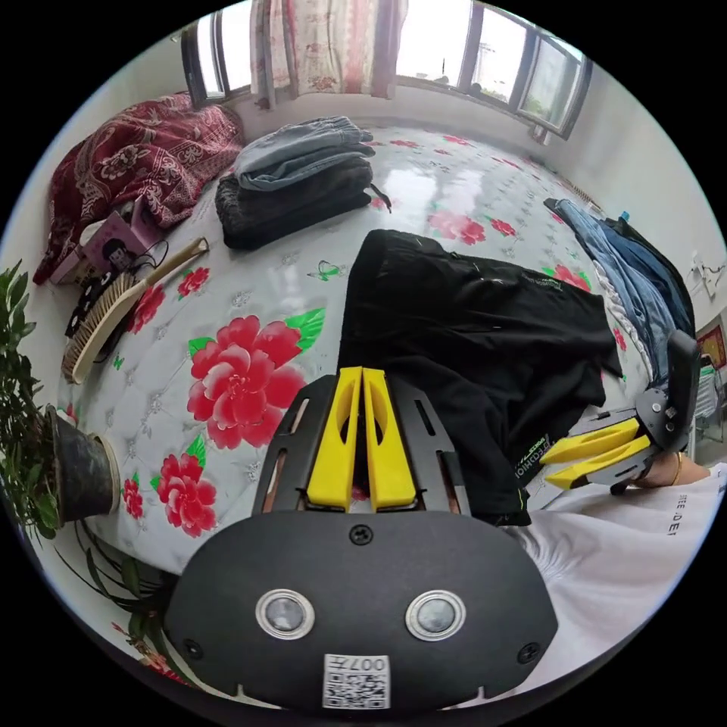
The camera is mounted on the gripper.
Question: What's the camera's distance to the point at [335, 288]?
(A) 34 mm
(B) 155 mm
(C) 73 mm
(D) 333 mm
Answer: D

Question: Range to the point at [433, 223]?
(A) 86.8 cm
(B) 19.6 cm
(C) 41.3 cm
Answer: C

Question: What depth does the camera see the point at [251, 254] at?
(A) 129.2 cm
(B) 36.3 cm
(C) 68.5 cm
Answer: B

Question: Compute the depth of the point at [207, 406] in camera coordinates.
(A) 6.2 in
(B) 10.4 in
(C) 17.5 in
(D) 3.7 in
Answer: B

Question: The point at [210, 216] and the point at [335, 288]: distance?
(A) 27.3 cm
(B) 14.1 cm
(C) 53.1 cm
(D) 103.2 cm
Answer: C

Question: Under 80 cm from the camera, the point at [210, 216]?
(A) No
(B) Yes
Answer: B

